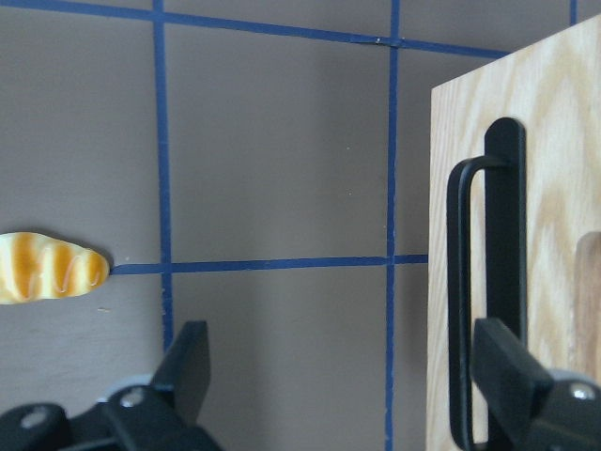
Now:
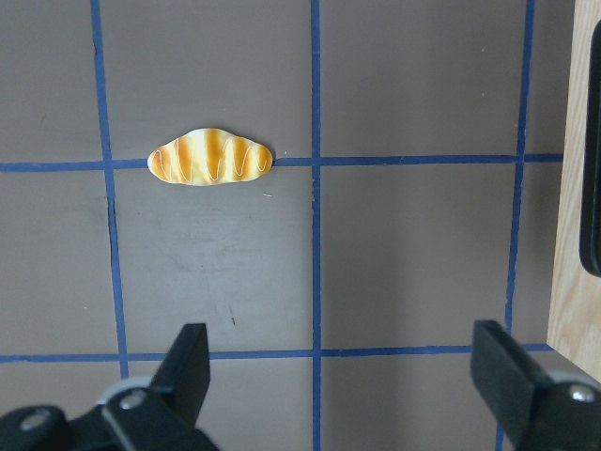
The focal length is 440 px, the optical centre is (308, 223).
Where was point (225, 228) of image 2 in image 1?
[48, 354]
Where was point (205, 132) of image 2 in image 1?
[13, 238]
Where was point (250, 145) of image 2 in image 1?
[77, 253]
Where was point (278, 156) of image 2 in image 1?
[118, 263]
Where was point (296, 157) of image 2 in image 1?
[141, 263]
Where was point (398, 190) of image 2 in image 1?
[263, 297]
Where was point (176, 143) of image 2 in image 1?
out of view
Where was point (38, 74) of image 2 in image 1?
out of view
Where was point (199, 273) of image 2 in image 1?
hidden
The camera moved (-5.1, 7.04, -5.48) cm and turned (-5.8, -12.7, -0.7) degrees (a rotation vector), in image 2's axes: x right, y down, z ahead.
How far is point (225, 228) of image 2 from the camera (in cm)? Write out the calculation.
In image 1: (48, 354)
Lens distortion: small
With the camera's turn undone = (48, 354) rotated by (5.8, 12.7, 0.7) degrees = (169, 294)
Disparity in y = 294 - 228 = 66 px
Pixels from centre = 294 - 223 = 71 px
Depth = (focal length * move down - pixels from centre * move ahead) / disparity = (440 * 7.04 - 71 * (-5.48)) / 66 = (3097.6 - (-389.08)) / 66 = 3486.68 / 66 = 52.8 cm
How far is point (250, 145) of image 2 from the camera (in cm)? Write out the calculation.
In image 1: (77, 253)
Lens distortion: small
With the camera's turn undone = (77, 253) rotated by (5.8, 12.7, 0.7) degrees = (190, 206)
Disparity in y = 206 - 145 = 61 px
Pixels from centre = 206 - 223 = -17 px
Depth = (focal length * move down - pixels from centre * move ahead) / disparity = (440 * 7.04 - (-17) * (-5.48)) / 61 = (3097.6 - 93.16) / 61 = 3004.44 / 61 = 49.3 cm
